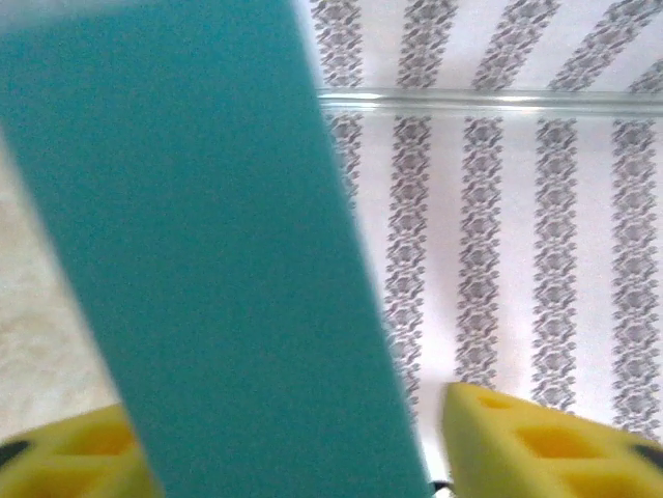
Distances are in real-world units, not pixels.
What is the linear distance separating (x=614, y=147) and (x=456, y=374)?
51.1 centimetres

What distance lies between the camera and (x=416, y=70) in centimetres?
71.3

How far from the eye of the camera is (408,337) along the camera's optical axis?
750 mm

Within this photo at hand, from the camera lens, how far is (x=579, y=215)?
74.2 cm

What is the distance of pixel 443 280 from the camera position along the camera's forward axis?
755mm

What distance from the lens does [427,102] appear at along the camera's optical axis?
78.2 centimetres

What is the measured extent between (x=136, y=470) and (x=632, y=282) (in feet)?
2.879

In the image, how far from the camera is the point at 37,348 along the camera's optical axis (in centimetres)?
33.9

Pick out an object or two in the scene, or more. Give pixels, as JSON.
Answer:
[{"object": "teal panel", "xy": [208, 249]}]

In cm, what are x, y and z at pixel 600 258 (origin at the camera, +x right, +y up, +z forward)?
(49.8, -1.2, 72.9)

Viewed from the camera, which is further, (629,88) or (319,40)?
(629,88)

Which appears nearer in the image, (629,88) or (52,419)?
(52,419)

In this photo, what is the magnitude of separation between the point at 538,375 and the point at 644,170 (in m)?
0.422

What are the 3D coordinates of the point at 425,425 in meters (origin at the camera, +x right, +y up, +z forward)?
(0.181, -0.311, 0.728)

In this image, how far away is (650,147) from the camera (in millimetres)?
742

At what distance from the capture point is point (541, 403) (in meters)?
0.712

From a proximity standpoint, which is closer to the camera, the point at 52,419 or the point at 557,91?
the point at 52,419

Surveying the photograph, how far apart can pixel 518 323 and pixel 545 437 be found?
28.97 inches
